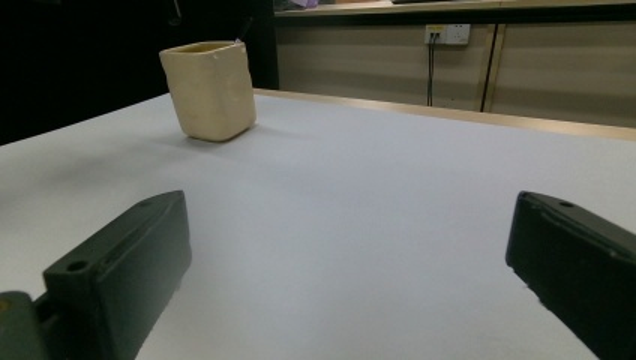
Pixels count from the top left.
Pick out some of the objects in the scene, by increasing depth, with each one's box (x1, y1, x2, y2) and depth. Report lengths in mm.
- beige ceramic cup: [159, 42, 256, 141]; 369 mm
- white power outlet: [446, 24, 471, 45]; 1302 mm
- white power outlet: [424, 24, 447, 44]; 1318 mm
- black power cord: [426, 33, 440, 106]; 1342 mm

